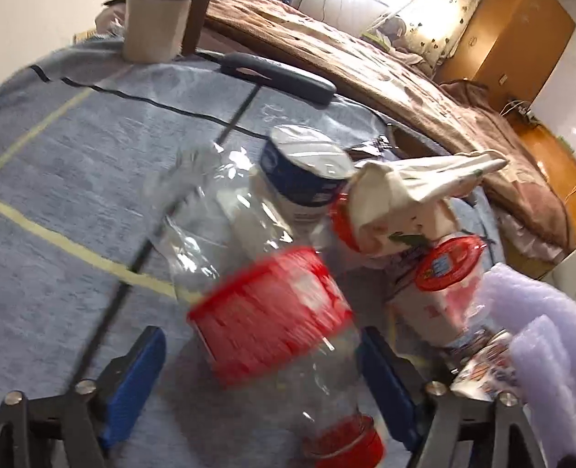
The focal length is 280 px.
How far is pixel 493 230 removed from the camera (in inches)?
12.91

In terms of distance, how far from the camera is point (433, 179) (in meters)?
0.110

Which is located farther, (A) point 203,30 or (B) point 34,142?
(A) point 203,30

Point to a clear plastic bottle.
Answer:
(264,303)

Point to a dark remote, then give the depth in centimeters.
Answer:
(278, 76), 30.4 centimeters

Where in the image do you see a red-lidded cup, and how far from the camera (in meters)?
(448,275), 0.126 meters

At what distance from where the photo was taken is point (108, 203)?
14.2 centimetres

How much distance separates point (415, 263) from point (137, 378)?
16.1 centimetres

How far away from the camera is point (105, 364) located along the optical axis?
0.308 feet

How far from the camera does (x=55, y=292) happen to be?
101 mm

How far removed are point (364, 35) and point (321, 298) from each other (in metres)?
2.655

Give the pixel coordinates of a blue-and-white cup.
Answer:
(305, 175)

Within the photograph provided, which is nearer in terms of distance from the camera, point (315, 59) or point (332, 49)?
point (315, 59)

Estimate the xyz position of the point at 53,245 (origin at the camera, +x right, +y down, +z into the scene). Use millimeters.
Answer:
(-125, 4, 113)

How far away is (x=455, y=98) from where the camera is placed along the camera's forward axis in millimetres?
1588

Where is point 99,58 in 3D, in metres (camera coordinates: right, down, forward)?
(-0.216, -0.218, 0.233)

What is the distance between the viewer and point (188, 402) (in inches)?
3.92

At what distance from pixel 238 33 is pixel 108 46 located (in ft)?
1.205

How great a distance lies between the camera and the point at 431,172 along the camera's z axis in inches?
4.69

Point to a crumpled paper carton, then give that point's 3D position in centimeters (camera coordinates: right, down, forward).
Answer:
(406, 198), at (4.6, -1.4, 10.3)

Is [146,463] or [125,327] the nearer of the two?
[146,463]

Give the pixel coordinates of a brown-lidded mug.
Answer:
(157,15)

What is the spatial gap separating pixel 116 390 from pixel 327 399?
0.072 metres
